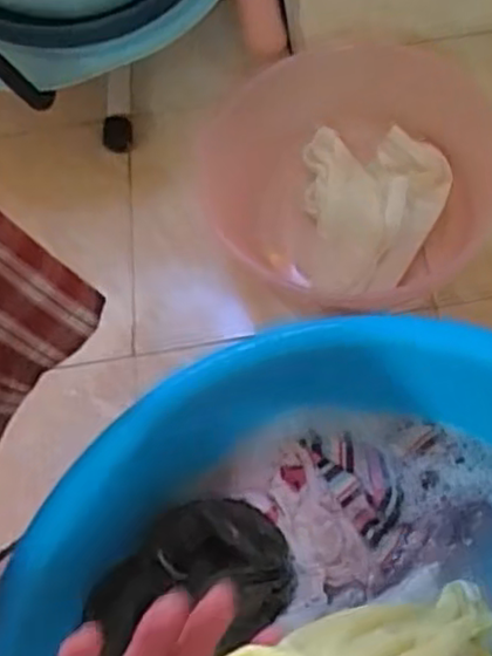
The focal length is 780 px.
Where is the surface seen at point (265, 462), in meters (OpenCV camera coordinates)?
(0.017, 0.106, 0.635)

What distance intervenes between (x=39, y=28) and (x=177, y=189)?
0.212 meters

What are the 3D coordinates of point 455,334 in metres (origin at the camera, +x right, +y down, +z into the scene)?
(0.151, 0.004, 0.549)

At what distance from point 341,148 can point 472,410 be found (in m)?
0.335

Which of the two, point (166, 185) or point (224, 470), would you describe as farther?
point (166, 185)

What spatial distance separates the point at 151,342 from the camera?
79.8 cm

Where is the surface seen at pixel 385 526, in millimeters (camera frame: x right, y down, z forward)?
(111, 154, 611)

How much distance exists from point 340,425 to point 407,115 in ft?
1.254

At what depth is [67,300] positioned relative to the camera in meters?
0.511

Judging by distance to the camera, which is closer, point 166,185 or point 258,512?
point 258,512

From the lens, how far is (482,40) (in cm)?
85.4

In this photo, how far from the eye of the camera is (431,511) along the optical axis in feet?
2.011

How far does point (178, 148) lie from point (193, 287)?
0.161 meters

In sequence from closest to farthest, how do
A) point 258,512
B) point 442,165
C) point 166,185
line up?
point 258,512, point 442,165, point 166,185

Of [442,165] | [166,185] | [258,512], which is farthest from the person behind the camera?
[166,185]

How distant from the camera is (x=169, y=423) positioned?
586 millimetres

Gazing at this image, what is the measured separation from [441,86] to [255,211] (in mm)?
245

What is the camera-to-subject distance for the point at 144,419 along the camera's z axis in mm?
579

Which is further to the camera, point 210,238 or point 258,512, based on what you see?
point 210,238

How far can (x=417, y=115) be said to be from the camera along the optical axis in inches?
32.57

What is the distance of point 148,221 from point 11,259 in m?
0.390

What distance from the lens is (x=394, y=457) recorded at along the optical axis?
24.79 inches

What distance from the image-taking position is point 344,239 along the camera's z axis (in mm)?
782
